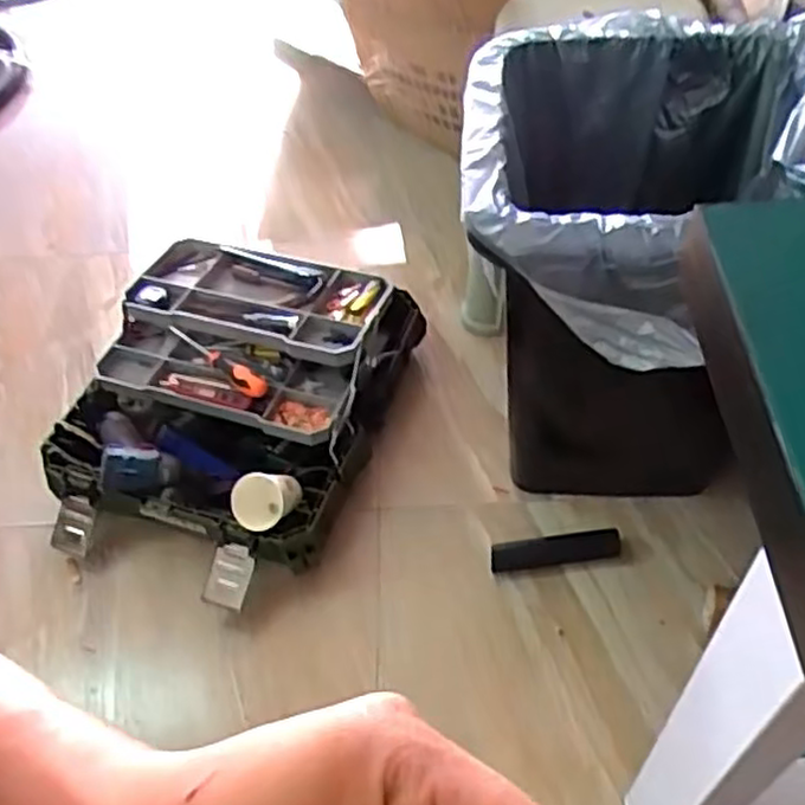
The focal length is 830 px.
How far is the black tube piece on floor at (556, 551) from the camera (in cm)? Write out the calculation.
Endpoints: (490, 561), (621, 542)
Real size ≈ 18.2 cm
Apparent size = √((621 - 490)² + (561 - 542)²) = 132 px
Distance = focal length × real size / apparent size = 830 × 18.2 / 132 = 114.4 cm
